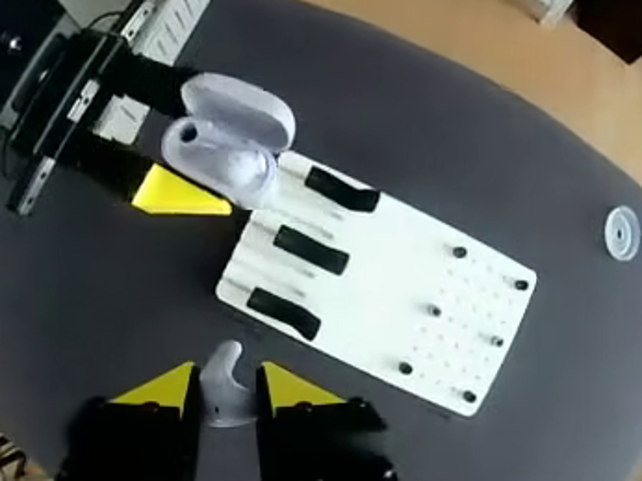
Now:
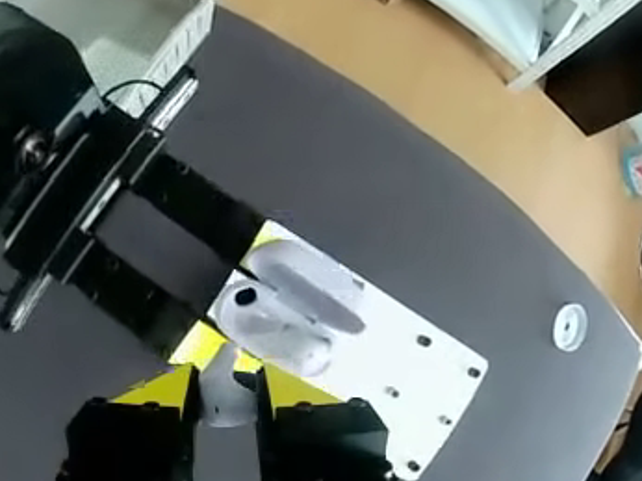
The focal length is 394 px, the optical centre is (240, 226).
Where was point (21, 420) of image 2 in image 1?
[75, 376]
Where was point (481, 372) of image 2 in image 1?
[530, 284]
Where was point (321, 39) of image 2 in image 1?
[348, 8]
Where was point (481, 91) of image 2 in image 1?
[516, 33]
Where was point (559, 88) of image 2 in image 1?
[592, 18]
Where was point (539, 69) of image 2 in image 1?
[565, 0]
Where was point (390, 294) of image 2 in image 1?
[414, 205]
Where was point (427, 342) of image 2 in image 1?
[463, 253]
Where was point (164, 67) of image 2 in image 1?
[168, 33]
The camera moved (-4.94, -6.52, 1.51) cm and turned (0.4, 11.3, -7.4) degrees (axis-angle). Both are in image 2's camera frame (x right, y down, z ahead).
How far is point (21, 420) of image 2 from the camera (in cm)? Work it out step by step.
In image 1: (75, 376)
Lens distortion: too large to triangulate
Depth ~ 33.7 cm
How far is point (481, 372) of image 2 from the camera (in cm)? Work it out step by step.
In image 1: (530, 284)
Lens distortion: too large to triangulate
Depth ~ 35.0 cm
